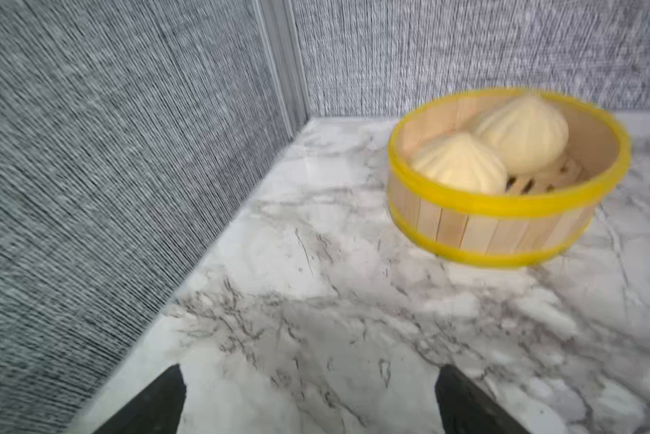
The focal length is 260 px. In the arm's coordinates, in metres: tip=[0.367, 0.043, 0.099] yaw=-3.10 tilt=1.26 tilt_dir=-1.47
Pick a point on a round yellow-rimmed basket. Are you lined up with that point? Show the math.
Round yellow-rimmed basket: at (486, 233)
Spot straight below the gripper: (333, 430)
Offset right in the image ≈ 0.119 m
Offset up in the image ≈ 0.093 m
Image right, in the arm's axes = (cos(yaw), sin(yaw)) = (cos(-3.10), sin(-3.10)) = (-0.999, -0.042)
Image up, in the arm's axes = (-sin(yaw), cos(yaw)) = (0.042, -0.999)
Move = offset right · image right + offset up · image up = 0.119 · (-0.999, -0.042) + 0.093 · (0.042, -0.999) = (-0.115, -0.098) m
Target = tip + move = (0.367, 0.043) + (-0.115, -0.098) = (0.252, -0.055) m
Length of the move = √((-0.115)² + (-0.098)²) = 0.151 m
Lined up (within 0.02 m)? 0.151 ≥ 0.02, so no
